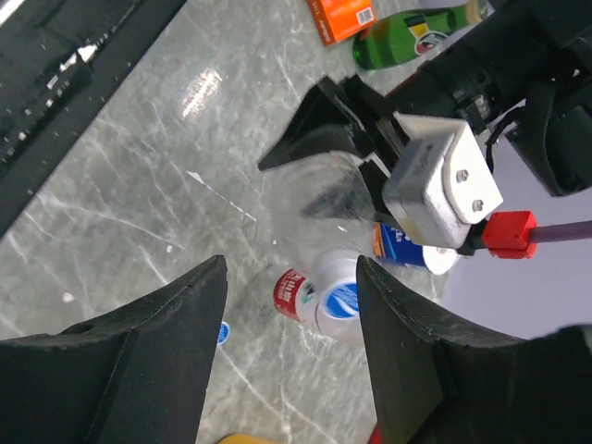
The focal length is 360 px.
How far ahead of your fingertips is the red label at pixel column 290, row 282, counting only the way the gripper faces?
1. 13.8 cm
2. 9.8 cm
1
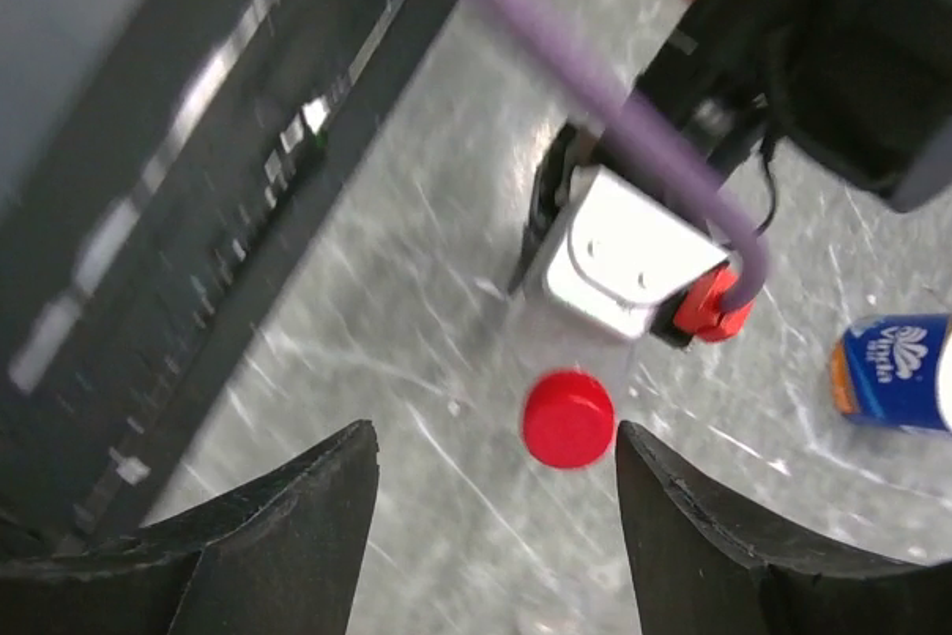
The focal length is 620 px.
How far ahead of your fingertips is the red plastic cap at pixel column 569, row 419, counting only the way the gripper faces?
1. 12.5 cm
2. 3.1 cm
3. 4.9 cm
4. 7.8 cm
2
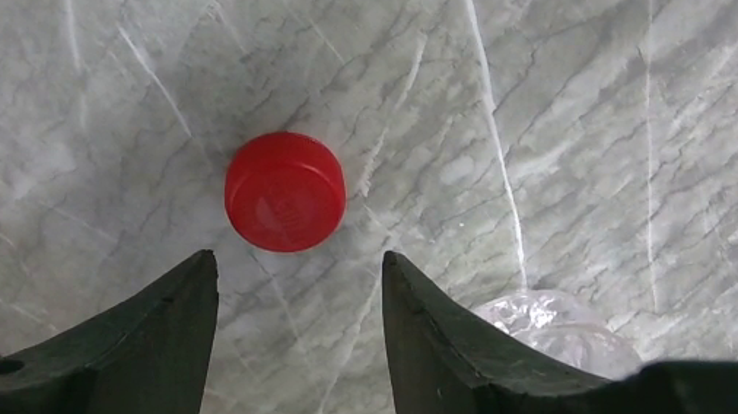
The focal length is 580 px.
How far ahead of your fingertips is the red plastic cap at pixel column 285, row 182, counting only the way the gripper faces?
1.2 cm
